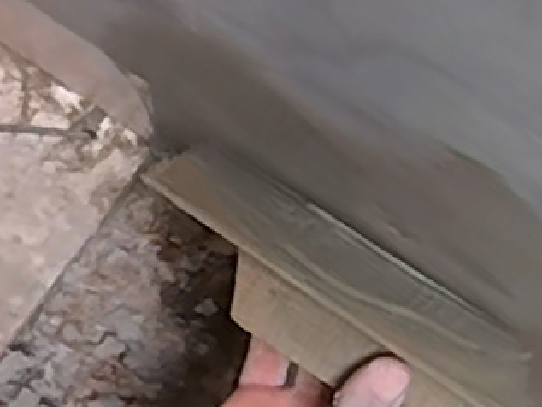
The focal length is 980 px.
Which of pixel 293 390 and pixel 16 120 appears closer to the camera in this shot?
pixel 293 390

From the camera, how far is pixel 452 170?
13.26 inches

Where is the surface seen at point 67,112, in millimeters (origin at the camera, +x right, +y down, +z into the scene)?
(-117, -53, 554)

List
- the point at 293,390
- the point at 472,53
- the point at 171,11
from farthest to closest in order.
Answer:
the point at 293,390, the point at 171,11, the point at 472,53

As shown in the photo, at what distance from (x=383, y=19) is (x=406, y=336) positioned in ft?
0.46

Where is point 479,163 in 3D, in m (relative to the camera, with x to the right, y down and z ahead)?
(0.066, -0.013, 0.317)

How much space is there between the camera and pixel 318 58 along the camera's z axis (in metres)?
0.32

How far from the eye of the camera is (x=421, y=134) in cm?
32.3

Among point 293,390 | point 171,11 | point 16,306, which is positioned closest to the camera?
point 171,11

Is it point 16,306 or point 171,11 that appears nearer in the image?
point 171,11

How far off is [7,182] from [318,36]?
0.958 feet

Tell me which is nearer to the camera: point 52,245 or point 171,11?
point 171,11

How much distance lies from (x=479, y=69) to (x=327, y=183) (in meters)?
0.16

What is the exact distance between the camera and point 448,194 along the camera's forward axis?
0.35 metres

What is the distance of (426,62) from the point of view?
28.2cm

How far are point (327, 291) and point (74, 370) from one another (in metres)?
0.23

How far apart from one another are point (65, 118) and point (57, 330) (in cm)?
12.1

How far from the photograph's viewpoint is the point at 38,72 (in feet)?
1.83

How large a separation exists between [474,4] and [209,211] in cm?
15.8

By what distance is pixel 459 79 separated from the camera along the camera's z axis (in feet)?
0.91

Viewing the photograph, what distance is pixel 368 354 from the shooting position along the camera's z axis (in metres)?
0.39

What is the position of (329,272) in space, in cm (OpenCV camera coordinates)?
(2.2, 2.6, 37.6)

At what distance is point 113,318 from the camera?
559 millimetres
